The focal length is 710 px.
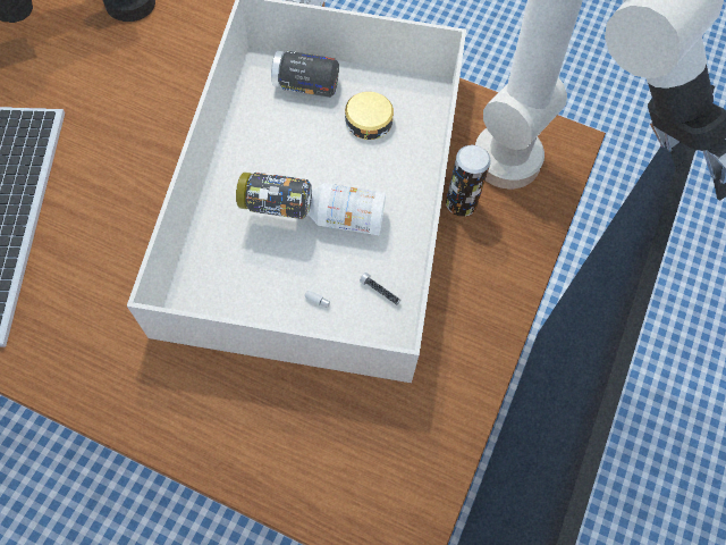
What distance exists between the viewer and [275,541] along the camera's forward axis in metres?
1.800

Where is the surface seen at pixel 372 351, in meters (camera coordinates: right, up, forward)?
(0.013, -0.107, 0.966)

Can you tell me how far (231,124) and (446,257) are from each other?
447 millimetres

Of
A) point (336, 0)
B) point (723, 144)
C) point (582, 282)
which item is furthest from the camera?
point (336, 0)

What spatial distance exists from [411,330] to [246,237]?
12.08 inches

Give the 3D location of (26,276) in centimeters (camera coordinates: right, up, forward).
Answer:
(-52.1, -0.6, 112.0)

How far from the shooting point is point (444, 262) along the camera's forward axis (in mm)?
1149

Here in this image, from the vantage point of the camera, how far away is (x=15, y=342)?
3.516ft

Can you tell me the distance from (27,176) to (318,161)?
476 mm

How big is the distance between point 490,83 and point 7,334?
1.878 meters

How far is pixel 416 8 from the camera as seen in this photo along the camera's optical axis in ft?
8.655

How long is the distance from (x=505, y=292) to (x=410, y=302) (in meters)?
0.155

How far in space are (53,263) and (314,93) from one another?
0.519 m

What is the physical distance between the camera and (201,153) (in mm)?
1164

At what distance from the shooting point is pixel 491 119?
3.638 feet

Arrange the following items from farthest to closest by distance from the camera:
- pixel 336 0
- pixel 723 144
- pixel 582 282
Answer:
pixel 336 0 > pixel 582 282 > pixel 723 144

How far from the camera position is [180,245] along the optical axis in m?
1.138

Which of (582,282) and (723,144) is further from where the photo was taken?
(582,282)

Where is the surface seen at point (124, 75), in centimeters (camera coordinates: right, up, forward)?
(-43.2, 35.7, 130.4)

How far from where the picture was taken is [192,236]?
115.5cm

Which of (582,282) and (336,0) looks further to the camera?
(336,0)

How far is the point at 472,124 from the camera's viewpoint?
4.185ft
